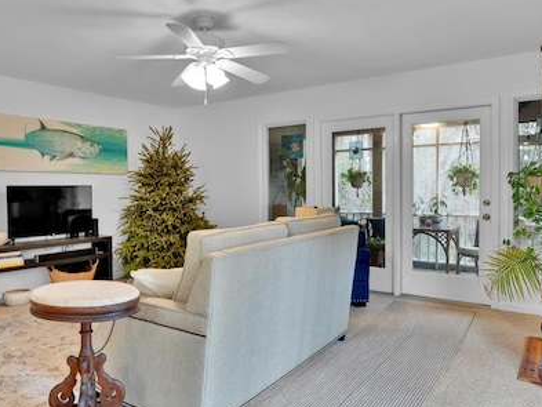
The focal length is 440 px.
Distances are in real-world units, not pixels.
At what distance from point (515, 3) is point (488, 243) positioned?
2.21m

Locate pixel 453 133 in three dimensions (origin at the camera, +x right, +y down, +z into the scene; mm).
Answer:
(1817, -706, 4483)

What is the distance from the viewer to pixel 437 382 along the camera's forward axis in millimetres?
2676

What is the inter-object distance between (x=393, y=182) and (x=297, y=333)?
2.58 metres

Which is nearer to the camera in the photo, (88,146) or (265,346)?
(265,346)

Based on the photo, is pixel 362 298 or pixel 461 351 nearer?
pixel 461 351

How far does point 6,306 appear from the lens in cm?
420

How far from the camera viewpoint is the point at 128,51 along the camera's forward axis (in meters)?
3.67

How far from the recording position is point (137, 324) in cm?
213

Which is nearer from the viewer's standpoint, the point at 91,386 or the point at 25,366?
the point at 91,386

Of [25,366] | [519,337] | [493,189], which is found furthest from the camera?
[493,189]

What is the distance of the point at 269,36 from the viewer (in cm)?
337

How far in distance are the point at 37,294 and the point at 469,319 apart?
3534mm

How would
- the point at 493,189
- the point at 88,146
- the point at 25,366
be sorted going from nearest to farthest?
1. the point at 25,366
2. the point at 493,189
3. the point at 88,146

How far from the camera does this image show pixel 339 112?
502cm

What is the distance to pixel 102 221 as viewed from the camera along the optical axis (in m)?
5.37

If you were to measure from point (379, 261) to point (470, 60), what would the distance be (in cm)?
222

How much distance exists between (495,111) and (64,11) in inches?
147

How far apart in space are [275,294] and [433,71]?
10.5 feet

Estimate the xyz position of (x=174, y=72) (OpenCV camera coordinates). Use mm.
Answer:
(-984, -1329, 4379)

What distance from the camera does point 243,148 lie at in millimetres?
5779

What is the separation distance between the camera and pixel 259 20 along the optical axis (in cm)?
303

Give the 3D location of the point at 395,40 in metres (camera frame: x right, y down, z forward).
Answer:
(1.00, -1.32, 3.60)
